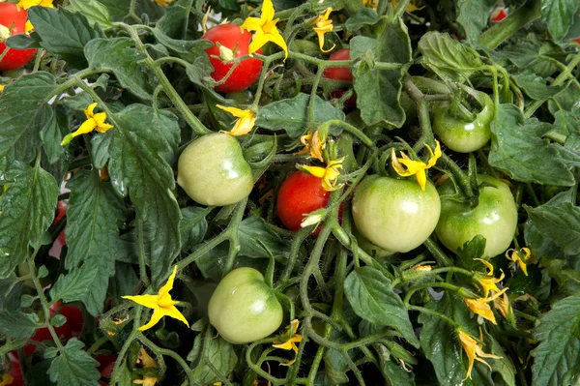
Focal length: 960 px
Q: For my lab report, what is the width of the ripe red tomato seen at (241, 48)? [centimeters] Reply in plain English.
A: The ripe red tomato seen at (241, 48) has a width of 3.5 cm.
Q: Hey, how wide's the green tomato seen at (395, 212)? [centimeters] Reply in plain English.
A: The physical width of the green tomato seen at (395, 212) comes out to 3.9 cm.
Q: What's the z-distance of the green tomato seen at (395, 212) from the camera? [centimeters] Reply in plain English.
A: In camera coordinates, the green tomato seen at (395, 212) has a depth of 43.9 cm.
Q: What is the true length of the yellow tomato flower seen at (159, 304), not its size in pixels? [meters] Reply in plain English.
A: Tip to tip, the yellow tomato flower seen at (159, 304) measures about 0.031 m.
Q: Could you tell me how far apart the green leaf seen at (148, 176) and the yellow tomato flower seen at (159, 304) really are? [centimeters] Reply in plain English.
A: The estimated distance from the yellow tomato flower seen at (159, 304) to the green leaf seen at (148, 176) is 5.9 cm.
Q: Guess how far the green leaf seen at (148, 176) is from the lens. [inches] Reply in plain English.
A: The distance from the camera to the green leaf seen at (148, 176) is 17.1 in.
